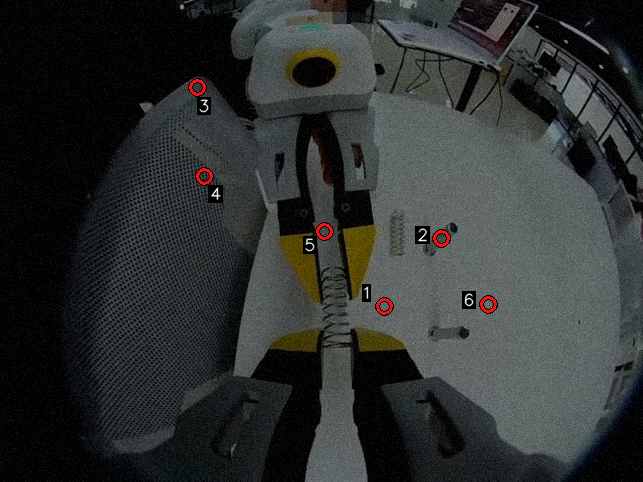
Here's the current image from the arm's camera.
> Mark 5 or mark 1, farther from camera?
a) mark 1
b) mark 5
b
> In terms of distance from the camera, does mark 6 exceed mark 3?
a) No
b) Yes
b
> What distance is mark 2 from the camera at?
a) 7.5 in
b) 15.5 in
a
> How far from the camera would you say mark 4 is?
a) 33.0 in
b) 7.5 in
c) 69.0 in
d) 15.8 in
b
